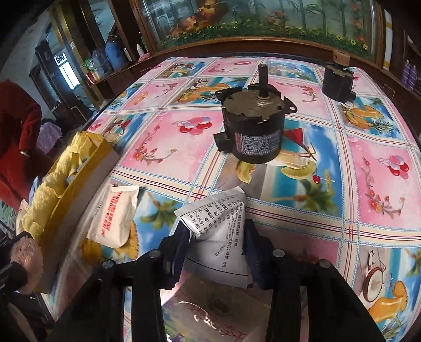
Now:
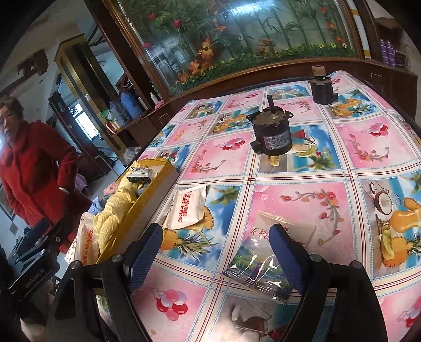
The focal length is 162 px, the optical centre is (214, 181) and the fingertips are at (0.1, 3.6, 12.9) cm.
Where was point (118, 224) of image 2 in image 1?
[41, 232]
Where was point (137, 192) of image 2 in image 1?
[67, 181]
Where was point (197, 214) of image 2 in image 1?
[121, 234]
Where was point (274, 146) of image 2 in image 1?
[249, 151]
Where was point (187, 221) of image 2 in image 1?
[109, 239]
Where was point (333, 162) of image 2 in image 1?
[333, 202]
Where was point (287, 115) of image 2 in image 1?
[287, 106]
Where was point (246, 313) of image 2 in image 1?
out of view
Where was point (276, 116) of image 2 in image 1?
[267, 102]
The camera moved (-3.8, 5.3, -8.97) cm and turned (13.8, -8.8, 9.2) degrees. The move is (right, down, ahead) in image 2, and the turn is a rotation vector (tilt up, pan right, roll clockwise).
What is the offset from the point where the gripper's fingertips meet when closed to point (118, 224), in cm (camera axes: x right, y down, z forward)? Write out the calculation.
Match in image 1: (41, 232)
Lens distortion: too large to triangulate
Estimated depth ≈ 20.9 cm
Right of the camera ≈ -14.6 cm
Down from the camera ≈ 6.5 cm
Offset = (right, down, depth) − fingertips = (-14.6, 6.5, 20.9) − (0.1, 3.6, 12.9) = (-14.7, 2.9, 8.0) cm
Would closing now pinch that exact spot? no
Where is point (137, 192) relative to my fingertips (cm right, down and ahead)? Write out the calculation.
Match in image 1: (67, 181)
Lens distortion: too large to triangulate
Estimated depth ≈ 27.0 cm
Right of the camera ≈ -14.0 cm
Down from the camera ≈ 2.1 cm
Offset = (right, down, depth) − fingertips = (-14.0, 2.1, 27.0) − (0.1, 3.6, 12.9) = (-14.1, -1.5, 14.1) cm
Would closing now pinch that exact spot? no
